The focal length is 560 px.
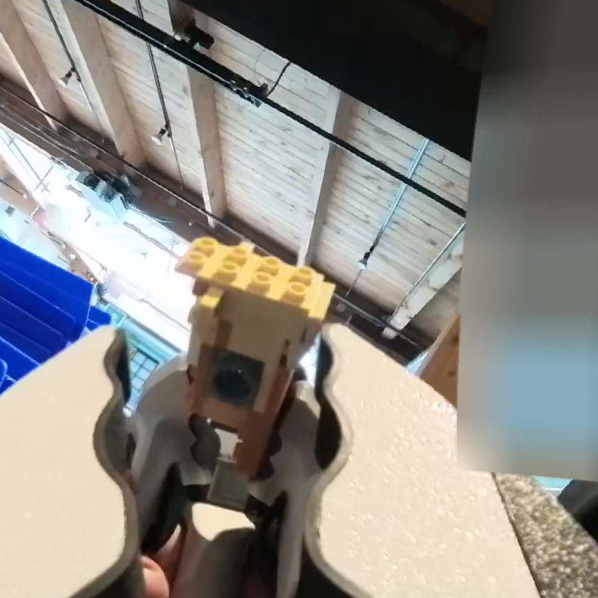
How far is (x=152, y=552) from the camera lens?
0.626 feet

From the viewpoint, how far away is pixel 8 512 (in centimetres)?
6.9

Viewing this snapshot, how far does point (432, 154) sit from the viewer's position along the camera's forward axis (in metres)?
4.177

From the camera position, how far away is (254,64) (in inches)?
168.77

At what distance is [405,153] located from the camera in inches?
170.06

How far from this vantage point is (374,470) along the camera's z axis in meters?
0.084

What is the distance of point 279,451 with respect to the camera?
0.168m

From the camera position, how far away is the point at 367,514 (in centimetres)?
7.6

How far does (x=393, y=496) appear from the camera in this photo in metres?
0.080

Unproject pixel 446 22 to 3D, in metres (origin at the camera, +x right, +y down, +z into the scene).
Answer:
(0.548, -1.049, 2.505)

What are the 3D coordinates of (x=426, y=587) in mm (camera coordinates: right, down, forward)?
(15, 35, 66)
